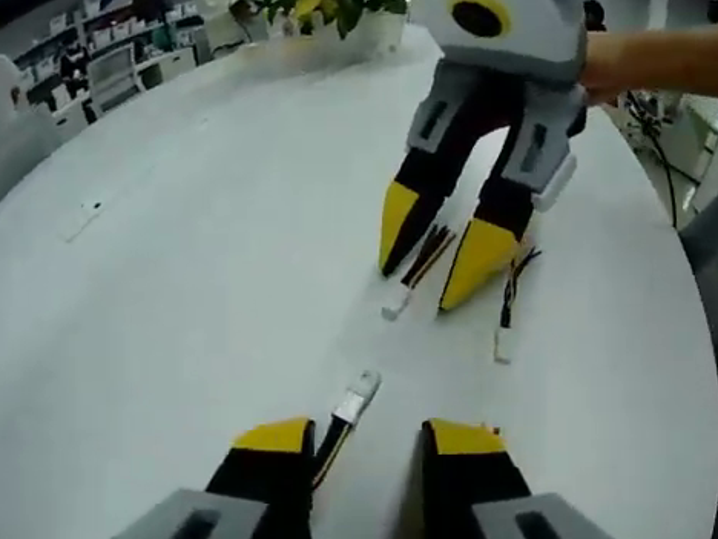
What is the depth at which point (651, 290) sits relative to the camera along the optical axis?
0.16 metres

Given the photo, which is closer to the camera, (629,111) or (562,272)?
(562,272)

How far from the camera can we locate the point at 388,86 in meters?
0.45

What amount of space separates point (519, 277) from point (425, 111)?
112 mm

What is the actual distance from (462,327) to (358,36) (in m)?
0.61

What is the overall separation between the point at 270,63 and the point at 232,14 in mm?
825

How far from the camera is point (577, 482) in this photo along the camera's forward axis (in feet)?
0.32

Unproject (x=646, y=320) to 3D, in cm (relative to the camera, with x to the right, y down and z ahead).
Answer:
(18.9, 3.3, 14.8)

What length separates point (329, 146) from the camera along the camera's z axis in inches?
11.75

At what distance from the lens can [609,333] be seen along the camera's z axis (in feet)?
0.48

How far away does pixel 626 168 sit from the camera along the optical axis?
0.935 feet

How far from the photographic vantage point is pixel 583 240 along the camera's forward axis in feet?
0.65

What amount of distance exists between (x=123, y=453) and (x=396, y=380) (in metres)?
0.15

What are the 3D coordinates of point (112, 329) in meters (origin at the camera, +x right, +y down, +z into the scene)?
(-0.161, 0.038, 0.163)

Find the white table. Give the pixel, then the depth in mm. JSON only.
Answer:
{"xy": [160, 318], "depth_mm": 169}

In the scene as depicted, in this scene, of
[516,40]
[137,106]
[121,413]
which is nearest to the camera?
[516,40]

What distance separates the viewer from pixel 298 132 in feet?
1.08

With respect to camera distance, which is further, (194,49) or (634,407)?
(194,49)
